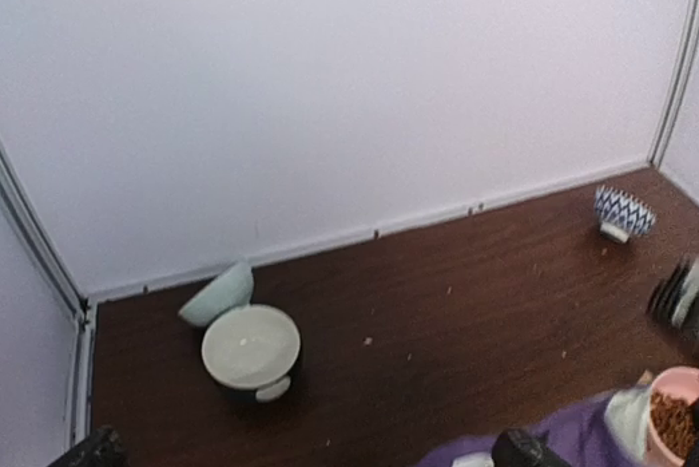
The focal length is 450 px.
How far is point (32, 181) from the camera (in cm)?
52.2
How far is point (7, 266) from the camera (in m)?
0.485
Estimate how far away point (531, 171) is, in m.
0.732
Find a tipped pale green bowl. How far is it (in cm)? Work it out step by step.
Pixel: (217, 295)
Opposite edges: (188, 322), (252, 276)
Span in pixels = sqrt((252 - 188)^2 + (322 - 276)^2) = 79 px
True span ≈ 9.7 cm
Distance from the camera = focal length * true span / span in pixels = 450 * 9.7 / 79 = 55.3 cm
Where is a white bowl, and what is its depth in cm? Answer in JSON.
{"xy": [250, 345], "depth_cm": 48.0}
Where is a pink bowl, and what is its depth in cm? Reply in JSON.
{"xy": [675, 420], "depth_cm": 35.4}
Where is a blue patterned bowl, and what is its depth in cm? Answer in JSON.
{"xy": [624, 212], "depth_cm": 55.9}
